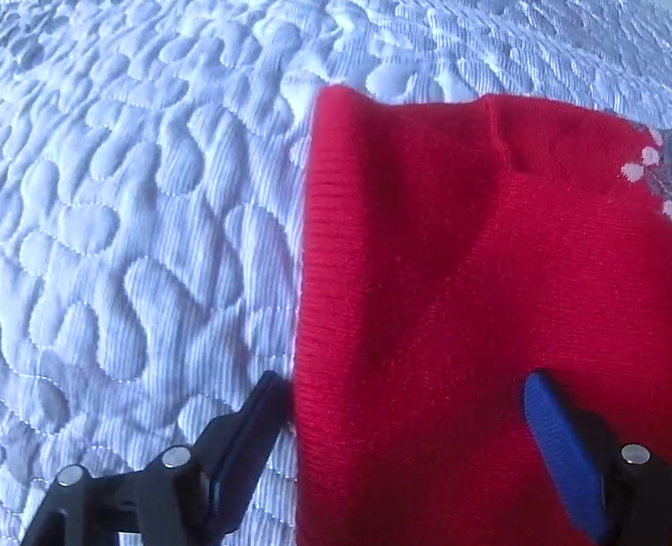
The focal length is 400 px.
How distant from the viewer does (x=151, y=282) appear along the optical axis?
0.401ft

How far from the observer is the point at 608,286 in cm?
10.9

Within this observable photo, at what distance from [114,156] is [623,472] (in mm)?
185

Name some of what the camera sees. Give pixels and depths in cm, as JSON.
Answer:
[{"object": "quilted grey-and-white bed", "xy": [112, 216], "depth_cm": 12.9}]

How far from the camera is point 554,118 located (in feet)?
0.492

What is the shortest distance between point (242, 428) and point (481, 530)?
0.235ft

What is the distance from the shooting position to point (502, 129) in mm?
144

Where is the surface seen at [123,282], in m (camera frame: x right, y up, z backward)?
(-0.071, -0.003, -0.121)

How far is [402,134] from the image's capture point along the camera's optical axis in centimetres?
12.4

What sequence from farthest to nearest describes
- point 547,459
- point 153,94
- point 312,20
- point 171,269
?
point 312,20, point 153,94, point 171,269, point 547,459

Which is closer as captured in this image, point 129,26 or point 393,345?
point 393,345

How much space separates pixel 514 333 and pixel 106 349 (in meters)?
0.127

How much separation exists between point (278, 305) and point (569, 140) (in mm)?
138

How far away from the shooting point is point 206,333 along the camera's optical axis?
4.66 inches

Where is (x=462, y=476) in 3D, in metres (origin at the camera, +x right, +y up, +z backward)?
(0.033, -0.056, -0.097)

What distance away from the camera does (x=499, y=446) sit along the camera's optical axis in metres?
0.099

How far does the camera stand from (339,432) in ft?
0.320

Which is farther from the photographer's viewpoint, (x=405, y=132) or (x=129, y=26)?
(x=129, y=26)
